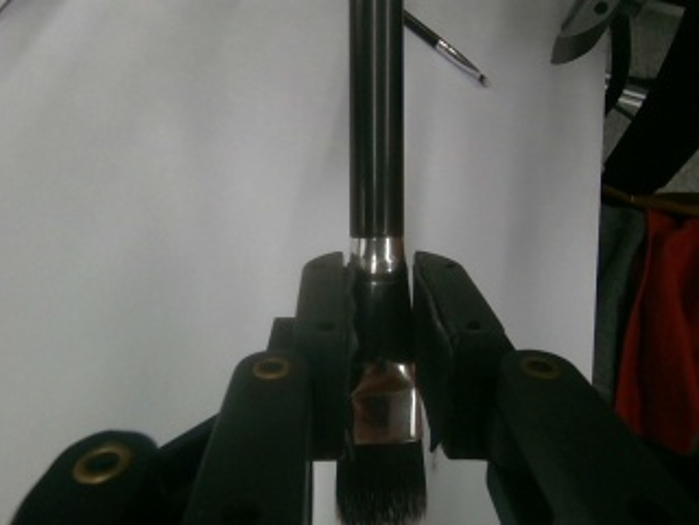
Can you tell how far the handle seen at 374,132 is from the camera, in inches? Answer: 3.3 inches
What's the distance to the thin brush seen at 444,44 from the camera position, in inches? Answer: 10.2 inches
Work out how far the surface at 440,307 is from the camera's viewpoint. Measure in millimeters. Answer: 80 millimeters
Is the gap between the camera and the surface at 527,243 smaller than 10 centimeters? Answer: No
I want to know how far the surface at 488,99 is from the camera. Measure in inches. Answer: 10.0 inches
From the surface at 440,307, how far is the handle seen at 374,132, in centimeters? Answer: 3.2 centimeters
